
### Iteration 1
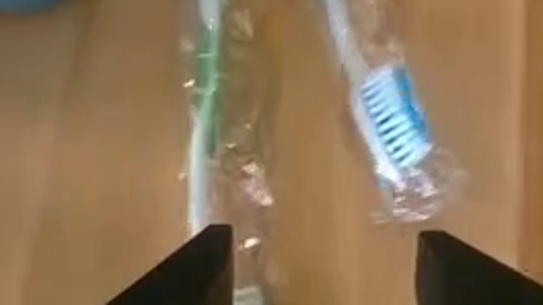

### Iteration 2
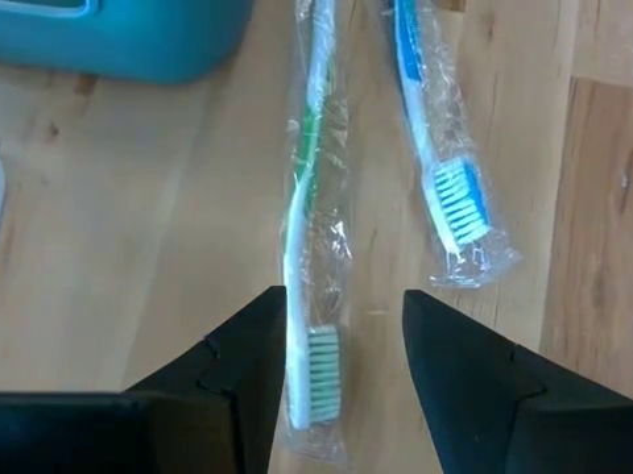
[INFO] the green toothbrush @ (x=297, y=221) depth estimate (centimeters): 14.6
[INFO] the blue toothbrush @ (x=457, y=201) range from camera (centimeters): 14.2
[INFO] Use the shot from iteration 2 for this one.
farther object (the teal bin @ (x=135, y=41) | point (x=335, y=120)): point (x=335, y=120)
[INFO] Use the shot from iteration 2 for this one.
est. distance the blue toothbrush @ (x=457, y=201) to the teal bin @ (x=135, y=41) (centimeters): 11.2

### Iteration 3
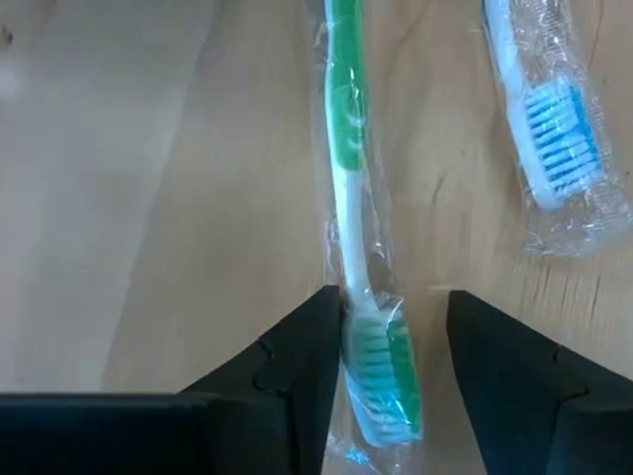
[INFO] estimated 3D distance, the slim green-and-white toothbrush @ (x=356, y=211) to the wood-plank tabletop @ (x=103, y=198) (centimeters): 6.3
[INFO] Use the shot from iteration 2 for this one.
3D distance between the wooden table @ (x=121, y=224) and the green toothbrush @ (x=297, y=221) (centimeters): 6.4
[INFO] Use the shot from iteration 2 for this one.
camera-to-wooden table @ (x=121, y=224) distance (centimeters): 15.2
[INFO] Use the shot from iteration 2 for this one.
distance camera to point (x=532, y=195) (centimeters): 15.6
